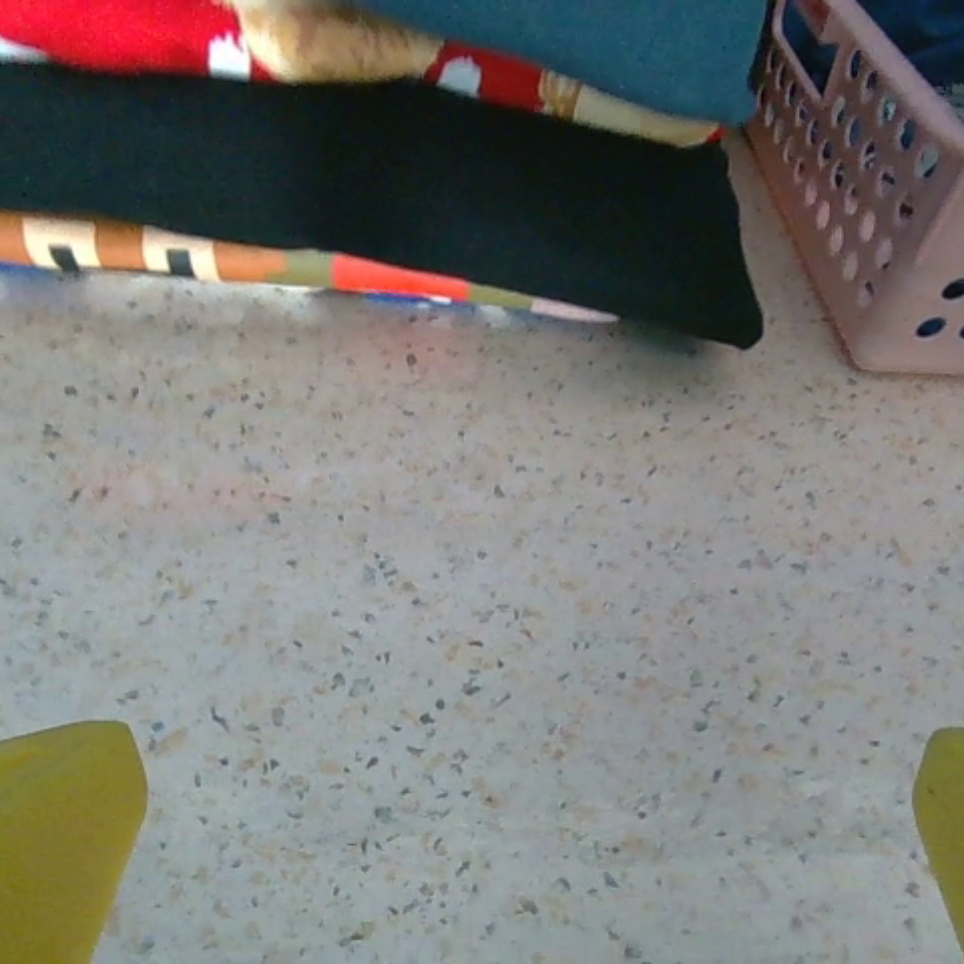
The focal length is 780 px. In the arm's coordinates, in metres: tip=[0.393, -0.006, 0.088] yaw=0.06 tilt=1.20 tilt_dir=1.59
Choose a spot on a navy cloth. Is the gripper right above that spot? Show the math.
Navy cloth: at (665, 55)
Where the gripper would land: (483, 917)
Offset right in the image ≈ 0.029 m
Offset up in the image ≈ 0.161 m
Image right, in the arm's axes = (cos(yaw), sin(yaw)) = (cos(0.06), sin(0.06)) = (0.998, 0.060)
Image up, in the arm's axes = (-sin(yaw), cos(yaw)) = (-0.060, 0.998)
Move = offset right × image right + offset up × image up = 0.029 × (0.998, 0.060) + 0.161 × (-0.060, 0.998) = (0.019, 0.162) m
Goal = tip + move = (0.393, -0.006) + (0.019, 0.162) = (0.412, 0.156) m
Distance to move = √(0.019² + 0.162²) = 0.163 m
Lined up (within 0.02 m)? 0.163 ≥ 0.02, so no
